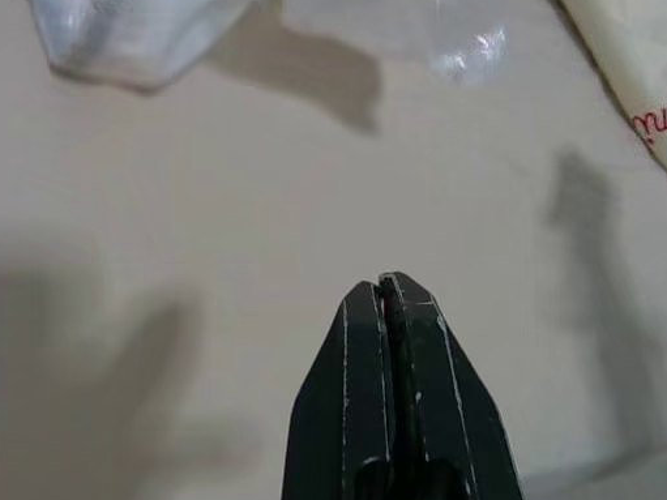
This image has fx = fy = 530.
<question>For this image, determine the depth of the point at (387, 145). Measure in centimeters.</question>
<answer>38.1 centimeters.</answer>
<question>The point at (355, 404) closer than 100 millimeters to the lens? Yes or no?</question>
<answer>Yes.</answer>
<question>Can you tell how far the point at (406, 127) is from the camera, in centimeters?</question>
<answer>39.4 centimeters.</answer>
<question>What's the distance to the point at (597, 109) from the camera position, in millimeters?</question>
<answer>488 millimeters.</answer>
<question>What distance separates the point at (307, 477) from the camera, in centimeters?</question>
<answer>6.6 centimeters.</answer>
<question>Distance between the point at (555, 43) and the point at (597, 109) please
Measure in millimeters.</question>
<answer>76 millimeters.</answer>
